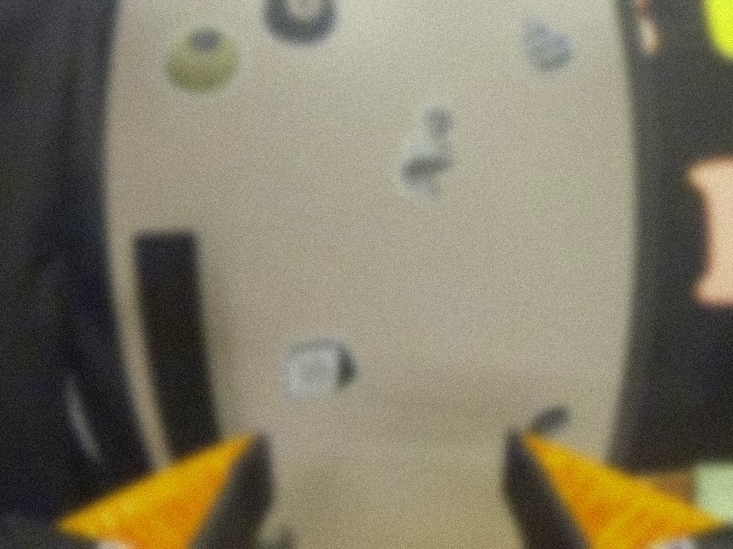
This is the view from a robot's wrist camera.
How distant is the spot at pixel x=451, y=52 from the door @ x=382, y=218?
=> 13.3 centimeters
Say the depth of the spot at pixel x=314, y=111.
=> 25.6 centimeters
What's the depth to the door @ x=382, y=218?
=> 27.9 centimeters
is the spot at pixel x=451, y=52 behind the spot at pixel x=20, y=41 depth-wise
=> no
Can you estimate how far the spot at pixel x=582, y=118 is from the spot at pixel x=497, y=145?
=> 7.9 centimeters
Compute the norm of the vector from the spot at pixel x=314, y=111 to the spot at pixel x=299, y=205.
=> 6.2 centimeters
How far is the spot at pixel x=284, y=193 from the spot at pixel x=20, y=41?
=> 95.8 centimeters
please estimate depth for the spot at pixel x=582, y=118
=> 30.3 centimeters
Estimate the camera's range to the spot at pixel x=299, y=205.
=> 26.3 centimeters
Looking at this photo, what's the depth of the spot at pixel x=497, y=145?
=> 29.2 centimeters
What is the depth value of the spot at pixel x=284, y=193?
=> 25.9 centimeters
